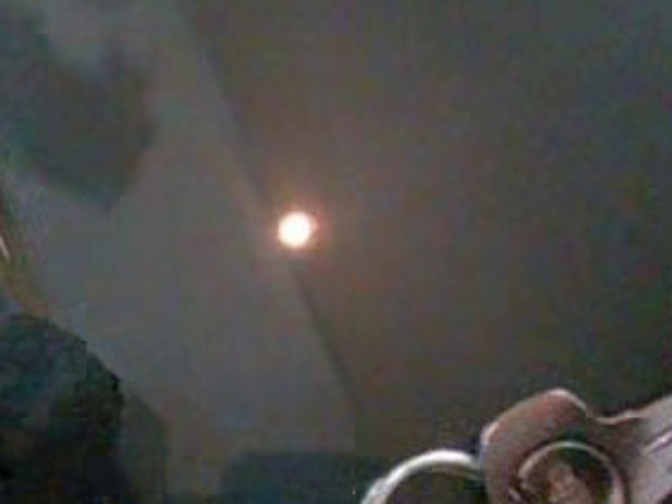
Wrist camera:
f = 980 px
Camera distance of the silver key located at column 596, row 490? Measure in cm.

12.2

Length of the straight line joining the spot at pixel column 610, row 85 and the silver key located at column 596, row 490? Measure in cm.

5.8

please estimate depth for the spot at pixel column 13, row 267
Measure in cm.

13.1

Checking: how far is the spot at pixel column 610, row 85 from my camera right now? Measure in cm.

14.2

